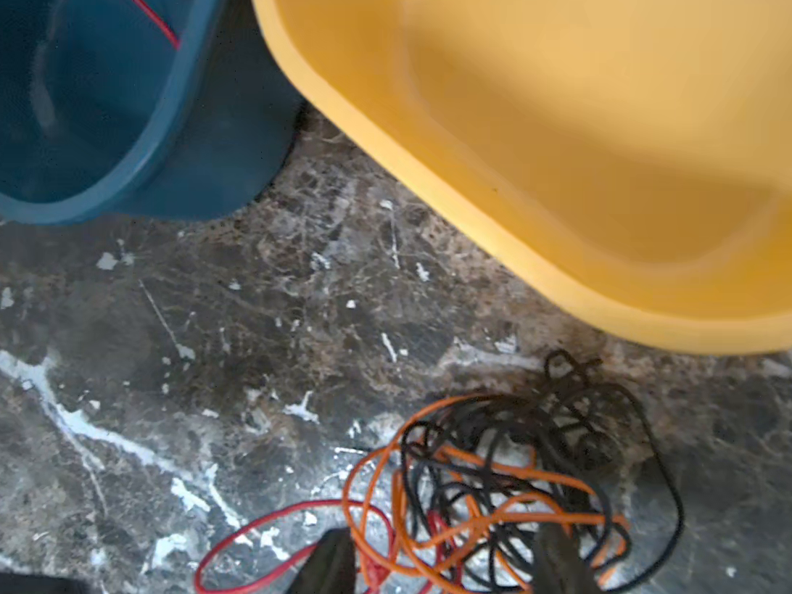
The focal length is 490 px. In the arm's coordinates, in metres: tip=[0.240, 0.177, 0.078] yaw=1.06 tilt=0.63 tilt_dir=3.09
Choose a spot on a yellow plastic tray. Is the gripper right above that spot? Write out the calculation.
Yellow plastic tray: at (727, 73)
Spot straight below the gripper: (483, 484)
Error right in the picture ≈ 0.070 m
Error up in the picture ≈ 0.109 m
Picture right, in the arm's axes = (cos(yaw), sin(yaw)) = (cos(1.06), sin(1.06)) = (0.489, 0.872)
Picture up, in the arm's axes = (-sin(yaw), cos(yaw)) = (-0.872, 0.489)
Move = error right * picture right + error up * picture up = 0.070 * (0.489, 0.872) + 0.109 * (-0.872, 0.489) = (-0.061, 0.114) m
Goal = tip + move = (0.240, 0.177) + (-0.061, 0.114) = (0.179, 0.291) m
Distance to move = sqrt((-0.061)^2 + 0.114^2) = 0.129 m
Lined up (within 0.02 m)? 0.129 >= 0.02, so no
